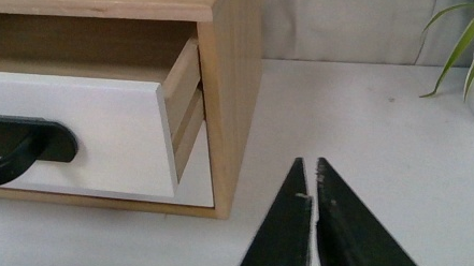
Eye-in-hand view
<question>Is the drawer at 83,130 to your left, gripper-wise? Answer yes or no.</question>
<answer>yes</answer>
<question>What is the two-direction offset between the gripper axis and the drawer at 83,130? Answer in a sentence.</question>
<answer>In the gripper frame, pointing the fingers straight at the drawer at 83,130 calls for a shift of 4.3 inches to the left and 3.1 inches down.</answer>
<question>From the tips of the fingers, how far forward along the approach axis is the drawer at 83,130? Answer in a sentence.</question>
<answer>The axial distance from the jaws to the drawer at 83,130 is 4.5 inches.</answer>
